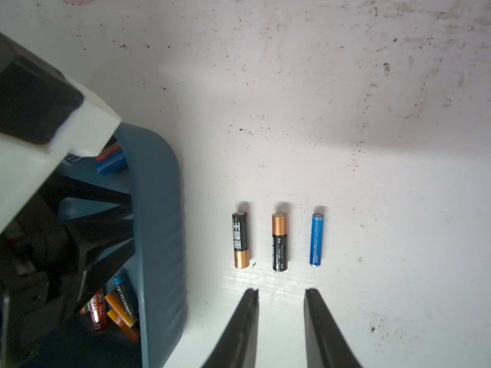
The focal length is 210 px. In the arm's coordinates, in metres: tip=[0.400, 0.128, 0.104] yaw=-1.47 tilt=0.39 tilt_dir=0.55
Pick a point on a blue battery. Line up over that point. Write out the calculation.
Blue battery: at (317, 217)
Going straight down, the gripper lands at: (296, 230)
Gap right in the picture ~ 0.019 m
Gap up in the picture ~ 0.014 m
Picture right, in the arm's axes = (cos(yaw), sin(yaw)) = (cos(-1.47), sin(-1.47)) = (0.101, -0.995)
Picture up, in the arm's axes = (-sin(yaw), cos(yaw)) = (0.995, 0.101)
Move = gap right * picture right + gap up * picture up = 0.019 * (0.101, -0.995) + 0.014 * (0.995, 0.101) = (0.016, -0.017) m
New position = tip + move = (0.400, 0.128) + (0.016, -0.017) = (0.416, 0.111) m
Length of the move = sqrt(0.016**2 + (-0.017)**2) = 0.023 m
Already lined up (within 0.02 m)? 0.023 >= 0.02, so no
